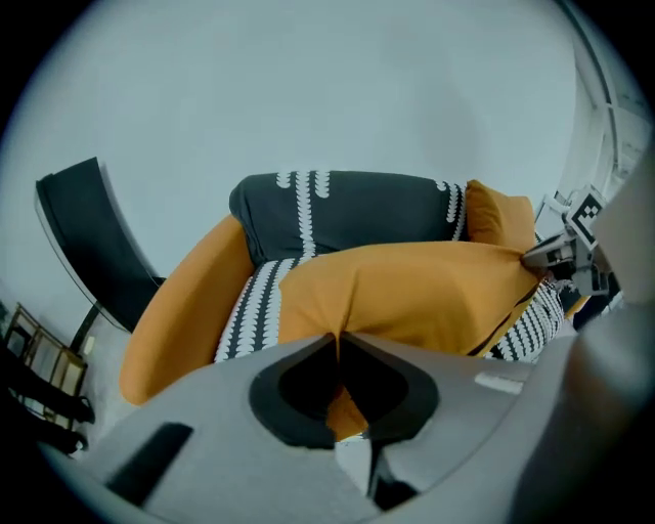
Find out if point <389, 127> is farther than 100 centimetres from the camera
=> No.
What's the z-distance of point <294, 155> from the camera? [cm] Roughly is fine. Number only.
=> 47
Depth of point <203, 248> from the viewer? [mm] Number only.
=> 335
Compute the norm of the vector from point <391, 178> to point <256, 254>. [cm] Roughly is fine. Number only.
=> 56
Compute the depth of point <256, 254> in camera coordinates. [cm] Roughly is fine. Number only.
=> 54
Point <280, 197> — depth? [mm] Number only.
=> 488
